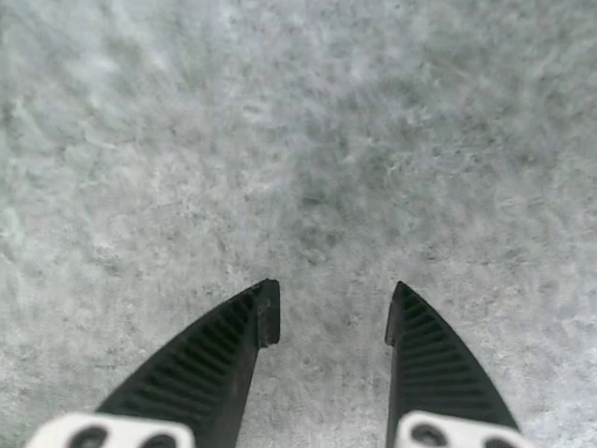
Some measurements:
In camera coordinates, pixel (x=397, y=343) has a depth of 103 mm.
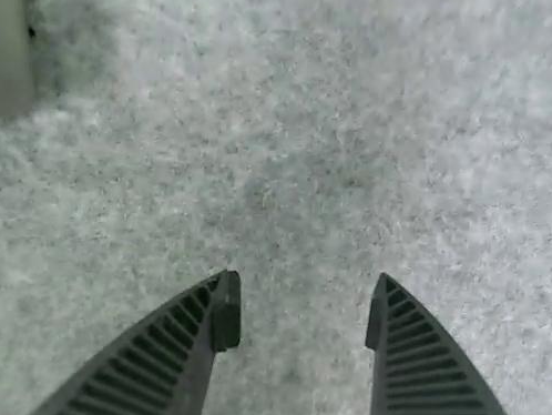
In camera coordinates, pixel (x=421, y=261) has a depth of 206 mm.
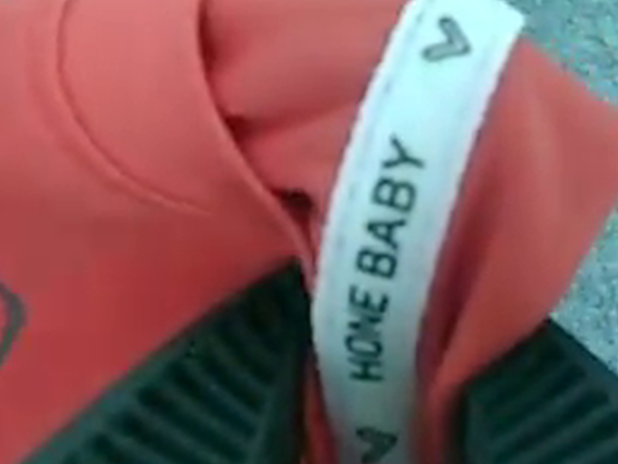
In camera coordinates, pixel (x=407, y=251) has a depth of 106 mm.
